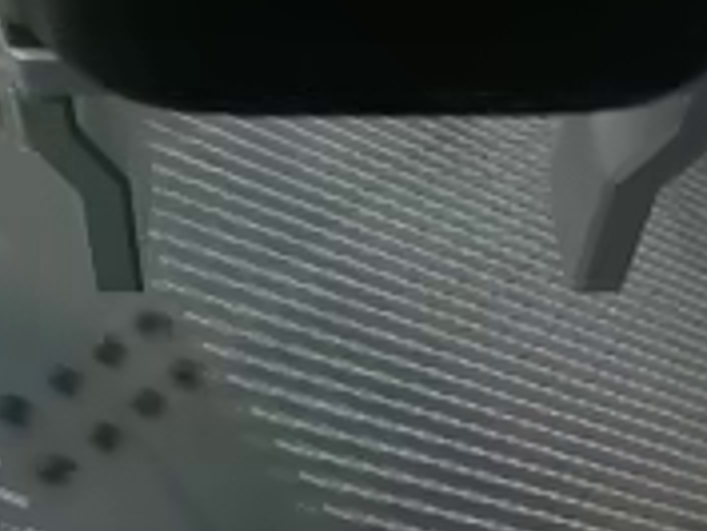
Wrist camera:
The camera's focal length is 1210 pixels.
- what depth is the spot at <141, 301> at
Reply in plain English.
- Looks like 57.1 centimetres.
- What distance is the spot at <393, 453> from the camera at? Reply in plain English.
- Its depth is about 63.7 centimetres.
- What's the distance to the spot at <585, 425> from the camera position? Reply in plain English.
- Maybe 76.1 centimetres.
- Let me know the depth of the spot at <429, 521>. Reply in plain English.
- Around 63.0 centimetres.
